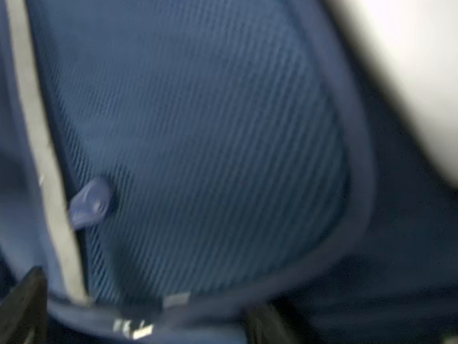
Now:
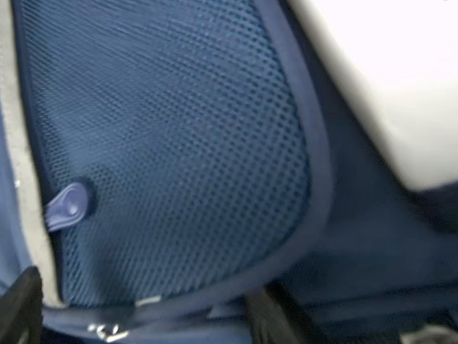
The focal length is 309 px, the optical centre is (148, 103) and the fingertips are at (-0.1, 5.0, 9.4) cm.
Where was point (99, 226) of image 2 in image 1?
[122, 224]
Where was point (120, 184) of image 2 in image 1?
[142, 182]
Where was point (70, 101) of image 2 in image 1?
[88, 98]
